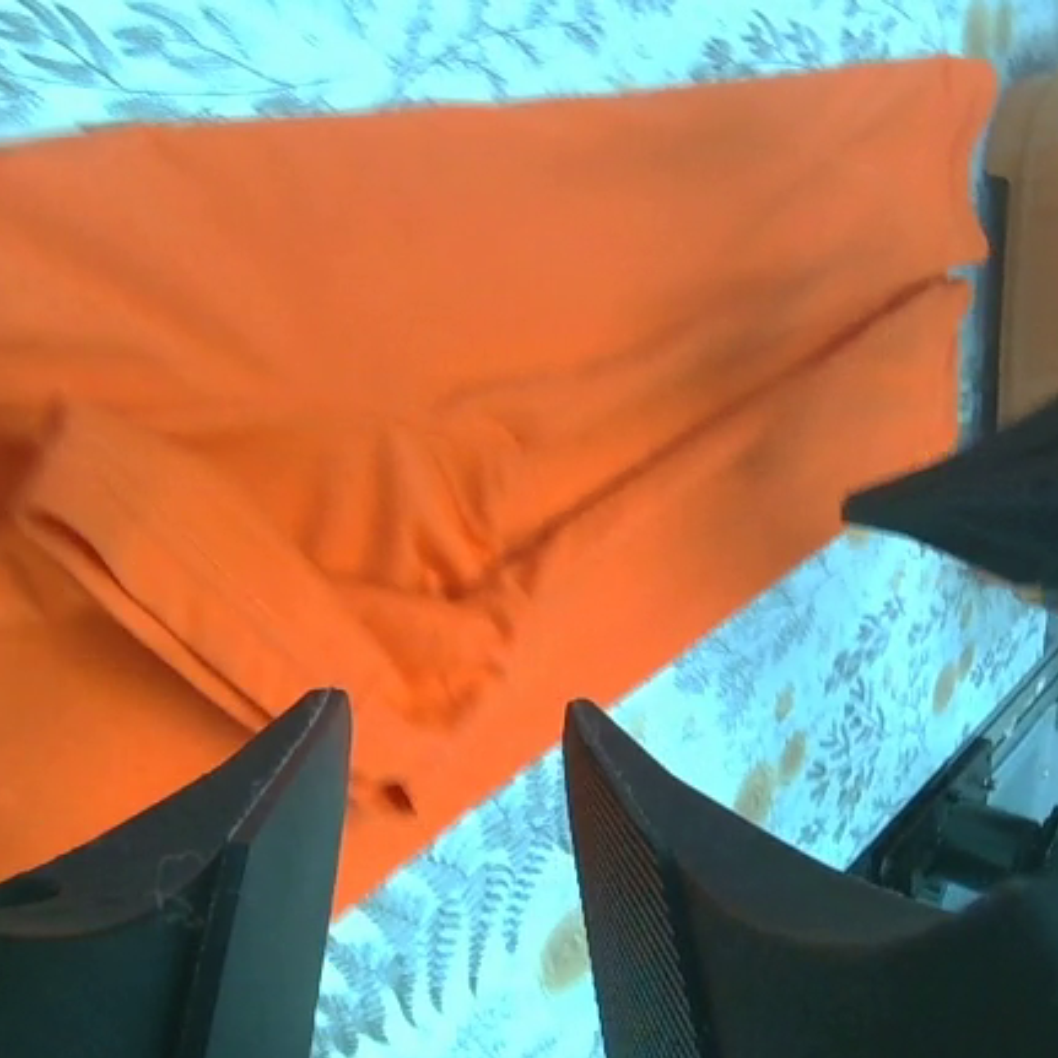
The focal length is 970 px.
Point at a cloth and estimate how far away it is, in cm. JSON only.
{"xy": [74, 472], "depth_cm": 17.7}
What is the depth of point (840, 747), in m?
0.562
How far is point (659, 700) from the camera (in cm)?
41.6
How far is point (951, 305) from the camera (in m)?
0.523
